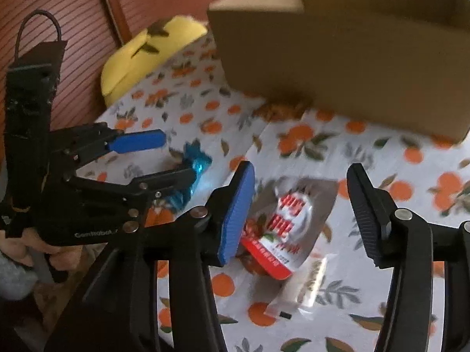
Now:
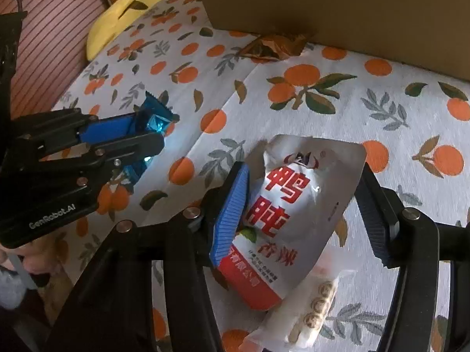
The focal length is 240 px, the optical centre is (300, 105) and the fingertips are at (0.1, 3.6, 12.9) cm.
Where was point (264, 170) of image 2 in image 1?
[276, 197]
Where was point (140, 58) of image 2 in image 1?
[167, 106]
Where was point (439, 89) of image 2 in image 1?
[399, 141]
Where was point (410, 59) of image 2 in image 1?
[381, 119]
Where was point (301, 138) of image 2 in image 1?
[299, 178]
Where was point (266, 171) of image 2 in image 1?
[278, 198]
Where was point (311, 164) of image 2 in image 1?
[306, 193]
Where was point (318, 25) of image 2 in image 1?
[314, 95]
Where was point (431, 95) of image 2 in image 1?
[393, 146]
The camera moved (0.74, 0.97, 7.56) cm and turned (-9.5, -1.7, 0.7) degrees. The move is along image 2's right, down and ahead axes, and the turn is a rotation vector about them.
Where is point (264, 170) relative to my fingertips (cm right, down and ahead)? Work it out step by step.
Match in image 1: (276, 197)
Lens distortion: small
Without the rotation = (276, 197) rotated by (9.5, 1.7, -0.7) degrees = (285, 154)
Shift in x = 285 - 264 = 21 px
Pixels from centre = 285 - 300 = -15 px
Depth = (focal length × move right - pixels from centre × move ahead) / shift = (240 × 0.74 - (-15) × 7.56) / 21 = (177.6 - (-113.4)) / 21 = 291 / 21 = 13.9 cm
Right of the camera = (x - centre x) × depth / focal length = (264 - 300) × 13.9 / 240 = -2.1 cm
Down from the camera = (y - centre y) × depth / focal length = (170 - 105) × 13.9 / 240 = 3.8 cm
From the fingertips = (right, down, depth) - fingertips = (-2.1, 3.8, 13.9) - (0.1, 3.6, 12.9) = (-2.2, 0.2, 1.0) cm
Between the fingers? maybe
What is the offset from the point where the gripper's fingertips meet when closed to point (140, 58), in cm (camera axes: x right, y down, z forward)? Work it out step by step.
Match in image 1: (167, 106)
Lens distortion: too large to triangulate
Depth by eye ≈ 23.6 cm
Right of the camera ≈ -19.1 cm
Down from the camera ≈ -5.6 cm
From the fingertips = (right, down, depth) - fingertips = (-19.1, -5.6, 23.6) - (0.1, 3.6, 12.9) = (-19.2, -9.2, 10.7) cm
Between the fingers? no
